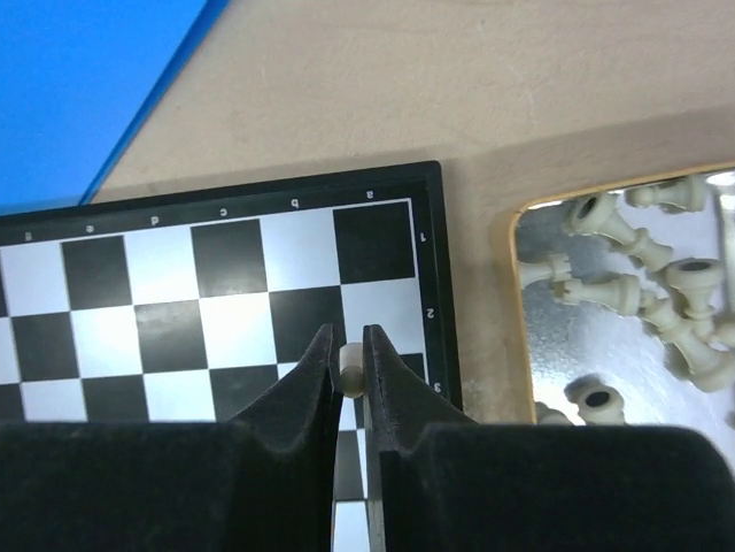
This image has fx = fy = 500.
Query: Tell me the distance from the viewpoint to pixel (459, 353).
Result: roughly 0.222 m
Query: What is the Euclidean distance between pixel (280, 501) and pixel (357, 367)?
Result: roughly 0.072 m
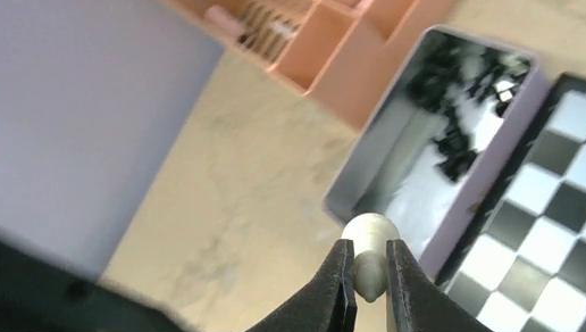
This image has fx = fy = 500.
Query: Tell me the distance from the viewpoint to pixel (109, 243).
Result: roughly 0.757 m
Query: What is the Euclidean distance between pixel (555, 113) and pixel (143, 273)?
Result: roughly 0.535 m
